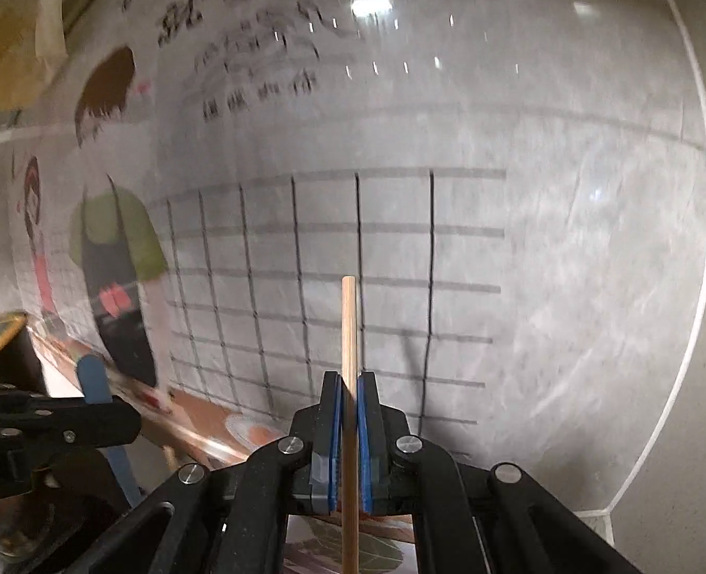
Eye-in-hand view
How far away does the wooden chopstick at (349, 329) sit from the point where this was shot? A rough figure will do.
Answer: It's 5 inches away.
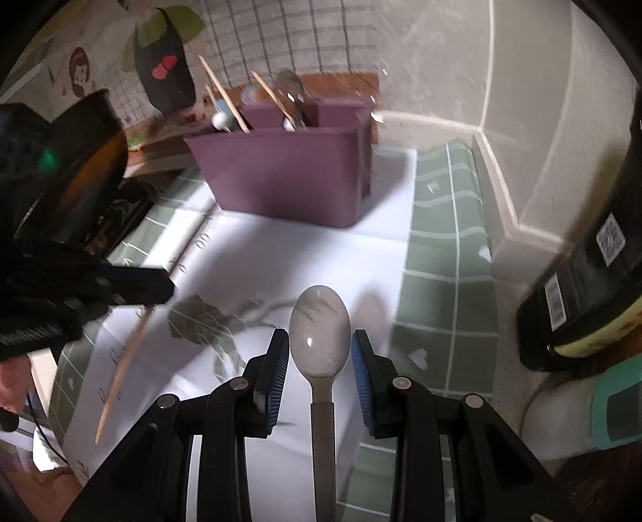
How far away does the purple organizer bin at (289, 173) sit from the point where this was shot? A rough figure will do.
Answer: It's 8 inches away.
